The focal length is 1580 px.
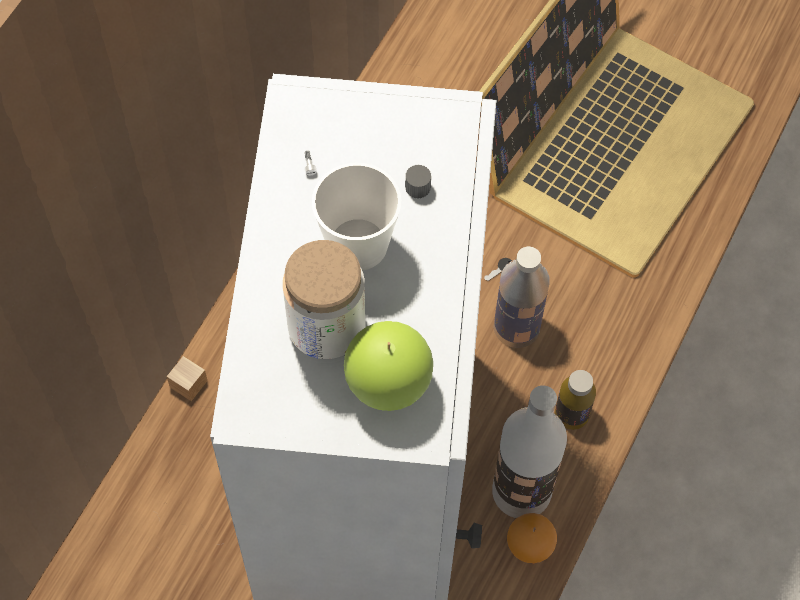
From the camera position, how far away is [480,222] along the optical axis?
4.945 ft

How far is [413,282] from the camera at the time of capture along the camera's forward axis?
1.478 metres

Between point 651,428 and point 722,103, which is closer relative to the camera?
point 722,103

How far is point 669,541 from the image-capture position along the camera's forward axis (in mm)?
2841

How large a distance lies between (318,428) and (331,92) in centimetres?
36.0

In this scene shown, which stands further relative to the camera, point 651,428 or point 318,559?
point 651,428

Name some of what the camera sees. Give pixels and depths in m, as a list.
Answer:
- bottle (529, 456): 1.816 m
- cap (418, 181): 1.501 m

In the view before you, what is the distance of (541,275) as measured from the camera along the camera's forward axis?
6.445 ft

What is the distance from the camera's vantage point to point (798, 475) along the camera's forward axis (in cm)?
290.0

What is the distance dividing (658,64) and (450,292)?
37.14 inches

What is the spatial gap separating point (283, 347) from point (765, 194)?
193.3 cm

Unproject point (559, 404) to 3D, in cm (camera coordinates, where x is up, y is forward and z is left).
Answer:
(-13.3, 201.1, -20.3)

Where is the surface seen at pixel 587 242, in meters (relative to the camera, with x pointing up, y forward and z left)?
(0.079, 2.158, -0.257)

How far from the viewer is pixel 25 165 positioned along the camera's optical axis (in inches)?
79.62

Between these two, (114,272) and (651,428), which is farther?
(651,428)

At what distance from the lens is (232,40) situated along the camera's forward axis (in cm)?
249.5

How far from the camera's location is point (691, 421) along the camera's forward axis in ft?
9.667

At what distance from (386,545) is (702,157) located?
0.874m
